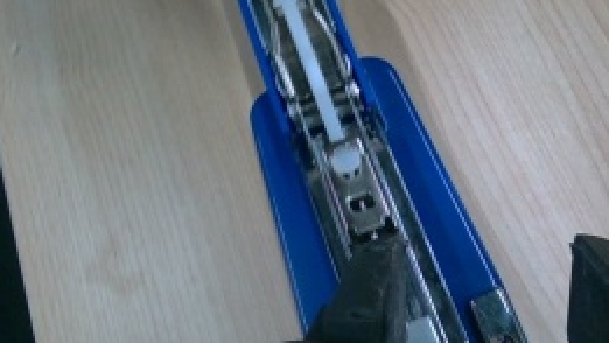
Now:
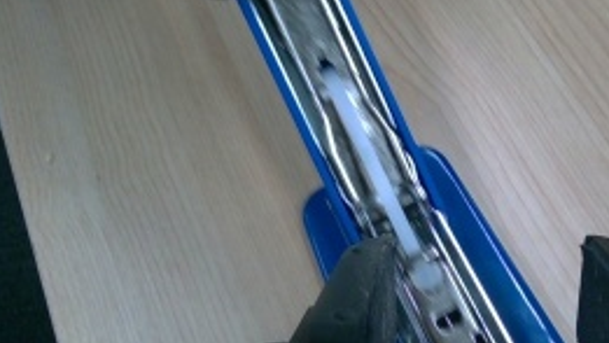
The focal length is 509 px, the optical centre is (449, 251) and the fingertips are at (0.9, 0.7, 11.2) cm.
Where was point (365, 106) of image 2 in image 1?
[310, 13]
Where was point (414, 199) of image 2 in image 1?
[346, 95]
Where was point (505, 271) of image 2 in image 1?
[443, 188]
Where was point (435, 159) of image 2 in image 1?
[389, 76]
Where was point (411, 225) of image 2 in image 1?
[341, 122]
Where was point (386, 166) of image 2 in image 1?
[325, 68]
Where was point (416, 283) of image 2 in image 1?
[335, 167]
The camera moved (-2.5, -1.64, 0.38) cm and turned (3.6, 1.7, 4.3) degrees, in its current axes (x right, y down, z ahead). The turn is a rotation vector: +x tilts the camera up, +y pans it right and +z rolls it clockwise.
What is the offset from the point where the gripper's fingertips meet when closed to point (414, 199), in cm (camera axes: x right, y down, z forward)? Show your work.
In image 1: (346, 95)
Lens distortion: small
With the camera's turn undone = (346, 95) rotated by (-3.6, -1.7, -4.3) degrees = (322, 137)
Shift in x = 322 − 414 = -92 px
Pixels from centre = 322 − 449 = -127 px
Depth = (focal length × move right − pixels from centre × move ahead) ÷ shift = (509 × (-2.5) − (-127) × 0.38) ÷ (-92) = (-1272.5 − (-48.26)) ÷ (-92) = -1224.24 ÷ (-92) = 13.3 cm
Right of the camera = (x − centre x) × depth ÷ focal length = (414 − 449) × 13.3 ÷ 509 = -0.9 cm
Down from the camera = (y − centre y) × depth ÷ focal length = (199 − 251) × 13.3 ÷ 509 = -1.4 cm
Offset = (right, down, depth) − fingertips = (-0.9, -1.4, 13.3) − (0.9, 0.7, 11.2) = (-1.8, -2.1, 2.1) cm
Between the fingers? no
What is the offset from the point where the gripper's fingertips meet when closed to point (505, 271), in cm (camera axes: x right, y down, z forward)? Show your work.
In image 1: (443, 188)
Lens distortion: small
With the camera's turn undone = (443, 188) rotated by (-3.6, -1.7, -4.3) degrees = (424, 221)
Shift in x = 424 − 505 = -81 px
Pixels from centre = 424 − 449 = -25 px
Depth = (focal length × move right − pixels from centre × move ahead) ÷ shift = (509 × (-2.5) − (-25) × 0.38) ÷ (-81) = (-1272.5 − (-9.5)) ÷ (-81) = -1263 ÷ (-81) = 15.6 cm
Right of the camera = (x − centre x) × depth ÷ focal length = (505 − 449) × 15.6 ÷ 509 = 1.7 cm
Down from the camera = (y − centre y) × depth ÷ focal length = (271 − 251) × 15.6 ÷ 509 = 0.6 cm
Offset = (right, down, depth) − fingertips = (1.7, 0.6, 15.6) − (0.9, 0.7, 11.2) = (0.8, -0.1, 4.4) cm
Between the fingers? no
